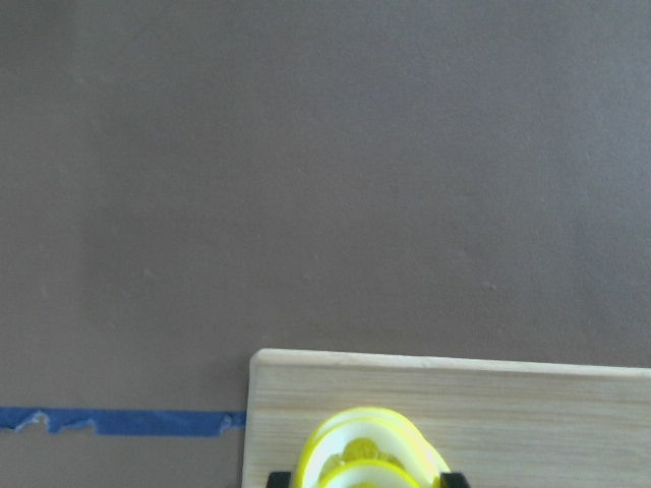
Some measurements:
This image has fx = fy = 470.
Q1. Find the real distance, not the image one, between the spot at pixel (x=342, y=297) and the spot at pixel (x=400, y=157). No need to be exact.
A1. About 65 millimeters

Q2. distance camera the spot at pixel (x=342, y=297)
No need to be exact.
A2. About 195 millimeters

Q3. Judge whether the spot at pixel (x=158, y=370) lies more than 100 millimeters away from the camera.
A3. Yep

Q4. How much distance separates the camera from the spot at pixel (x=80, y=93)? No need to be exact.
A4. About 203 millimeters

